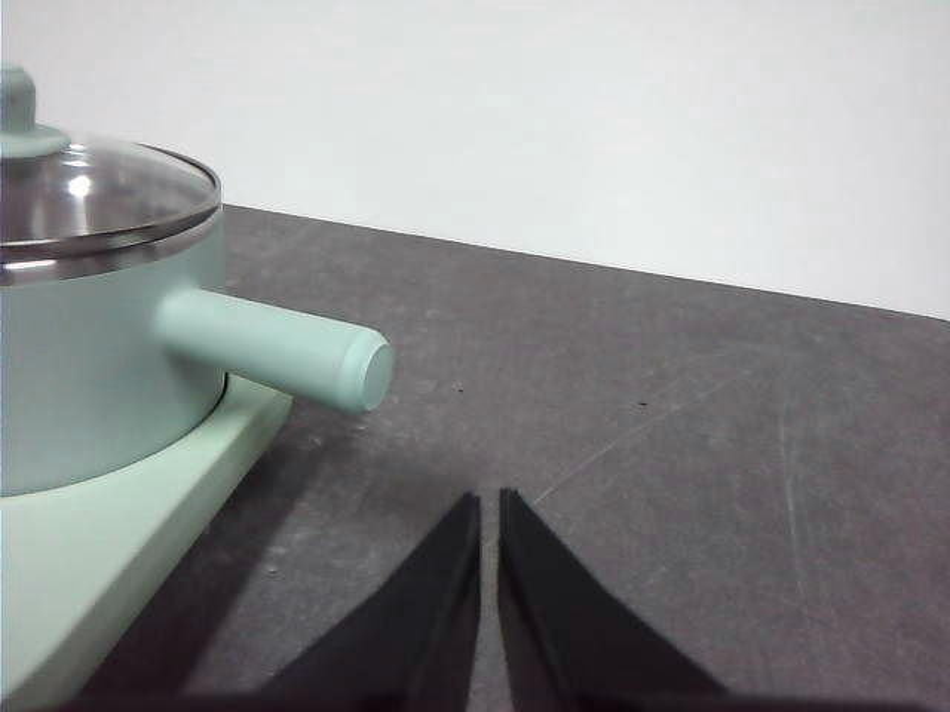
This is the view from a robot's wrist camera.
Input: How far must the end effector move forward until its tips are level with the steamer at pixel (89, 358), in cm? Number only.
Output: 11.0
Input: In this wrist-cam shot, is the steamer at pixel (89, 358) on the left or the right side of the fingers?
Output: left
